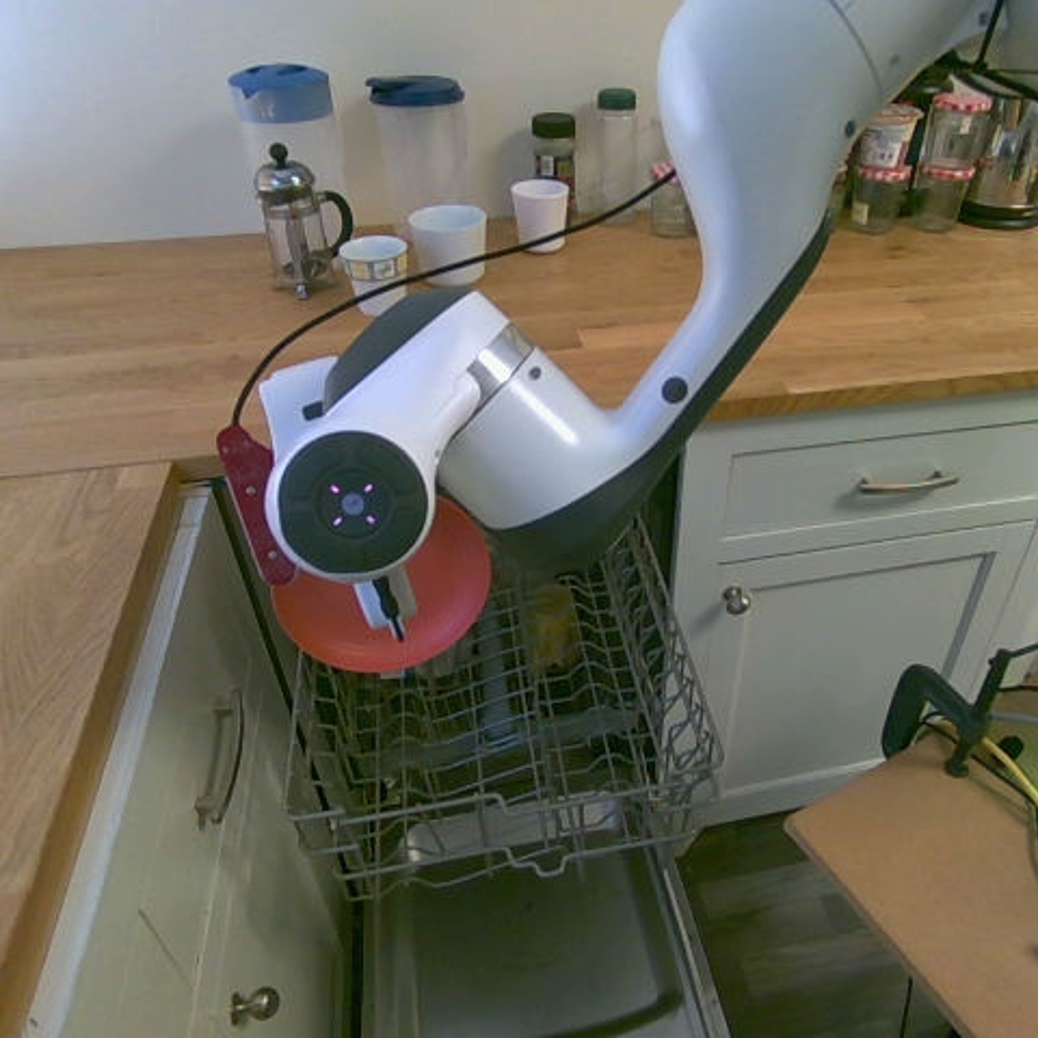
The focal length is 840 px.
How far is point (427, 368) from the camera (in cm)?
42.9
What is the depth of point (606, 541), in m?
0.479
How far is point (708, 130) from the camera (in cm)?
38.5
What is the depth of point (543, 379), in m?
0.463
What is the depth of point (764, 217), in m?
0.402
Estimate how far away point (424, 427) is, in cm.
41.4
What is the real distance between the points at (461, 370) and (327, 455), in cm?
8.5
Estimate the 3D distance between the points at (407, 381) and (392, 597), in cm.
20.2
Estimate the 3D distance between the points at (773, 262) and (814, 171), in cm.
4.4
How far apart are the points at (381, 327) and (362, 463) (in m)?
0.089
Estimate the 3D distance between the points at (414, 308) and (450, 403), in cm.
5.9
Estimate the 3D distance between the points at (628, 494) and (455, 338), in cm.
12.4
